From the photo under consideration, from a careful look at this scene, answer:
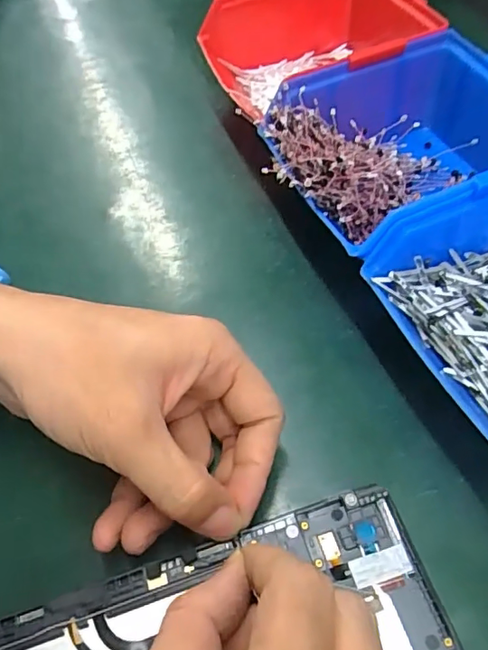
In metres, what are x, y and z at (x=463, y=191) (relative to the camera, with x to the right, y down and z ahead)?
(0.103, -0.062, 0.240)

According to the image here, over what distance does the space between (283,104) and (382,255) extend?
116mm

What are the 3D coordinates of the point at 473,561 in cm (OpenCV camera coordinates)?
(9.8, 10.2, 21.7)

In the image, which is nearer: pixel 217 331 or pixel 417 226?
pixel 217 331

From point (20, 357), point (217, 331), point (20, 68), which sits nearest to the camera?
point (20, 357)

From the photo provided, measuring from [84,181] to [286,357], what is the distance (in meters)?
0.195

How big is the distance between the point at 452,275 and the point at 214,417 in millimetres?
147

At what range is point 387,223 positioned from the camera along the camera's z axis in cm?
24.1

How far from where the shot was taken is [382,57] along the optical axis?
0.309m

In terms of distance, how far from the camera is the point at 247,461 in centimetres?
20.8

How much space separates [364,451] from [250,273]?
12.4 centimetres

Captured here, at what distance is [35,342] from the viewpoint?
0.612ft

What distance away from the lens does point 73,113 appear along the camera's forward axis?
1.330ft

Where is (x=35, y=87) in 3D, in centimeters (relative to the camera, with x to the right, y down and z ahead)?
(-17.4, -19.9, 43.9)

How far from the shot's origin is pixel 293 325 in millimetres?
285

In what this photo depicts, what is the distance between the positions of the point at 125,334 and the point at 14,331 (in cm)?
3.9

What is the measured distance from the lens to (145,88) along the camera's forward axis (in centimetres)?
43.4

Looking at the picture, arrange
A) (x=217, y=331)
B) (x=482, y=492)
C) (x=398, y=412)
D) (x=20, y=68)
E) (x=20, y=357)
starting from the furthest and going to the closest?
(x=20, y=68)
(x=398, y=412)
(x=482, y=492)
(x=217, y=331)
(x=20, y=357)

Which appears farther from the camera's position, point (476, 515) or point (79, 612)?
point (476, 515)

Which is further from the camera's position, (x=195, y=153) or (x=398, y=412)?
(x=195, y=153)

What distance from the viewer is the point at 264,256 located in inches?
12.36

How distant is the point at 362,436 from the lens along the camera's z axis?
24.8 cm

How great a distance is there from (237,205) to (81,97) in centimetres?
17.3
